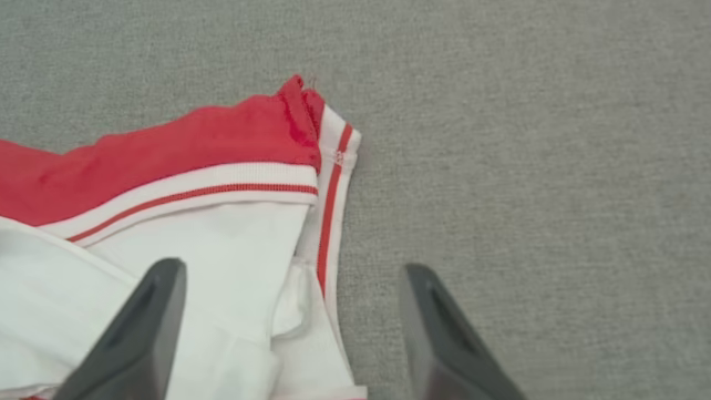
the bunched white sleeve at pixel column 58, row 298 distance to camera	6.8 inches.
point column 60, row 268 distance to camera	7.0 inches.
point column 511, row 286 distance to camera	7.7 inches.
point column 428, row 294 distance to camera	3.8 inches.
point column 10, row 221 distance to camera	7.2 inches.
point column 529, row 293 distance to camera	7.7 inches.
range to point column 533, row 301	7.6 inches.
